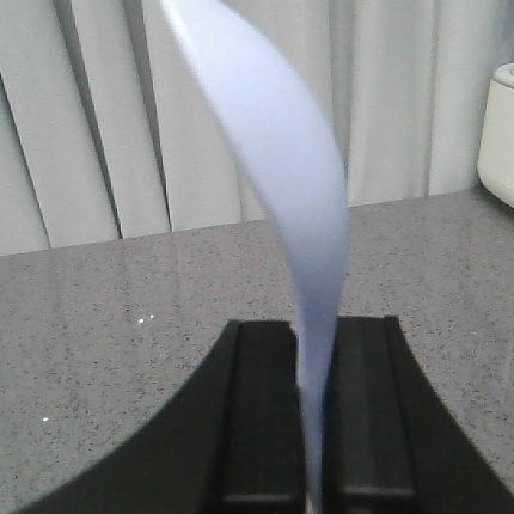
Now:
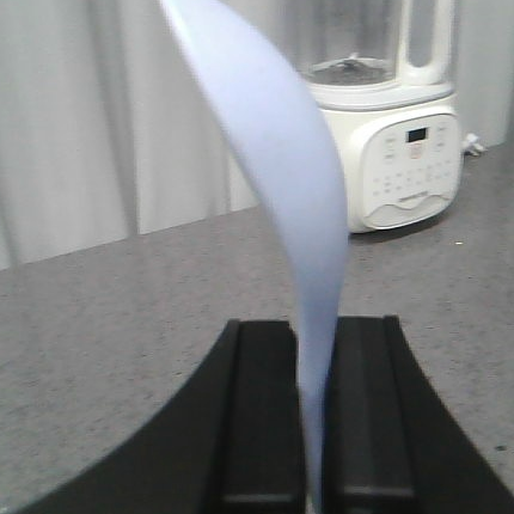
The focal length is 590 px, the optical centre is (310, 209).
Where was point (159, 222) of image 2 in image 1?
[363, 205]
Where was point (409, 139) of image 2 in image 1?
out of view
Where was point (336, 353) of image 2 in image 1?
on the gripper
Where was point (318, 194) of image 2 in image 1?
moved
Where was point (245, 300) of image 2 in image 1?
[456, 282]
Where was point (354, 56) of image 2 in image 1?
out of view
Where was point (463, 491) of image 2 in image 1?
on the gripper
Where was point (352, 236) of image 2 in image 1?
out of view
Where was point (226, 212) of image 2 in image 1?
[424, 200]
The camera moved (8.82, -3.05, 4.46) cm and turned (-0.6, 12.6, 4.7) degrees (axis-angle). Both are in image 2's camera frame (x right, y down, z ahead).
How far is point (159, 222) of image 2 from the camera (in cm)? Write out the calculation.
Match in image 1: (363, 205)
Lens distortion: small
Corrected for the turn = (363, 205) rotated by (0.6, -12.6, -4.7) degrees = (232, 200)
Parallax in x = 232 - 159 = 73 px
Pixels from centre = 232 - 310 = -78 px
Depth = (focal length × move right - pixels from centre × move ahead) / parallax = (590 × 8.82 - (-78) × 4.46) / 73 = (5203.8 - (-347.88)) / 73 = 5551.68 / 73 = 76.1 cm
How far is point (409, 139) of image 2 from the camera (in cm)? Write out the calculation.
Match in image 1: out of view, so can't triangulate
Estimated depth ≈ 67.2 cm
